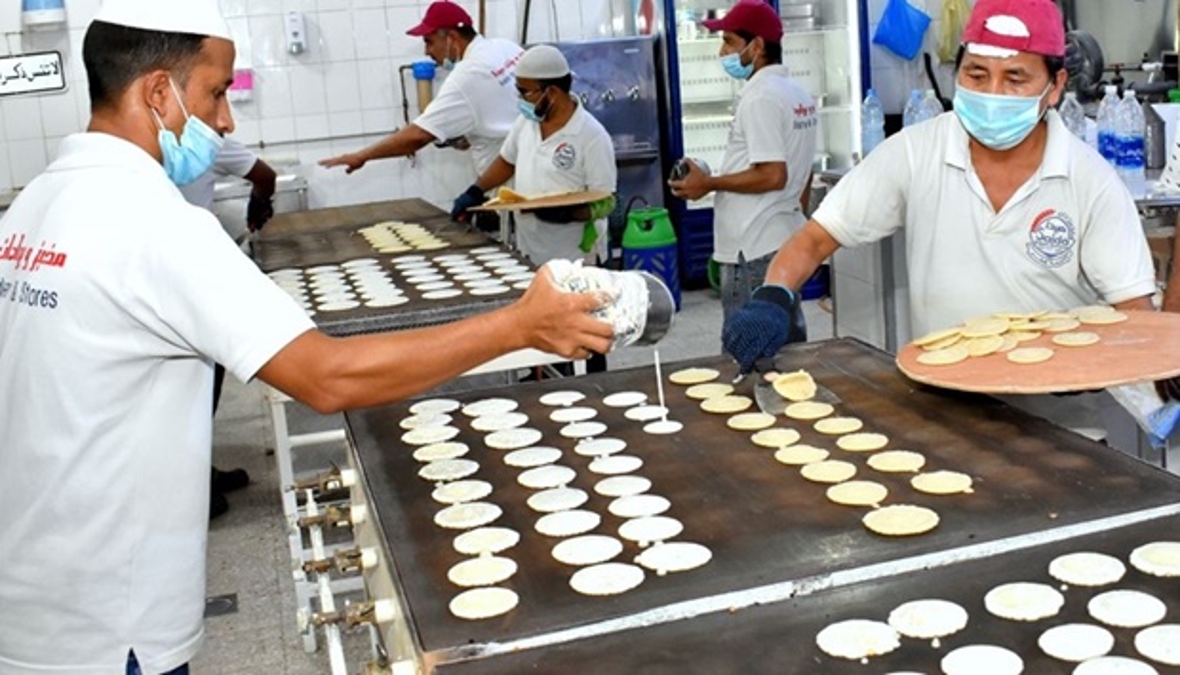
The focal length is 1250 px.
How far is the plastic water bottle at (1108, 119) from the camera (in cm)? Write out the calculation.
Edge pixels: (1110, 84), (1104, 158)
Actual size ≈ 24.2 cm
Apparent size = √((1110 - 1104)² + (158 - 84)²) = 74 px
Distance from the camera = focal length · actual size / apparent size = 1250 · 24.2 / 74 = 408.8 cm
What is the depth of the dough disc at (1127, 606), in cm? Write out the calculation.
Edge pixels: (1087, 608), (1166, 608)
Actual size ≈ 8.8 cm
Apparent size = 1166 - 1087 = 79 px
Distance from the camera = focal length · actual size / apparent size = 1250 · 8.8 / 79 = 139.2 cm
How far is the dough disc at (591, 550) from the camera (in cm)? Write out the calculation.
Edge pixels: (552, 556), (621, 543)
Actual size ≈ 9.5 cm
Apparent size = √((621 - 552)² + (556 - 543)²) = 70 px
Distance from the camera = focal length · actual size / apparent size = 1250 · 9.5 / 70 = 169.6 cm
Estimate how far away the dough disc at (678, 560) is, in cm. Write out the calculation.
Edge pixels: (636, 563), (710, 550)
Actual size ≈ 9.8 cm
Apparent size = √((710 - 636)² + (563 - 550)²) = 75 px
Distance from the camera = focal length · actual size / apparent size = 1250 · 9.8 / 75 = 163.3 cm
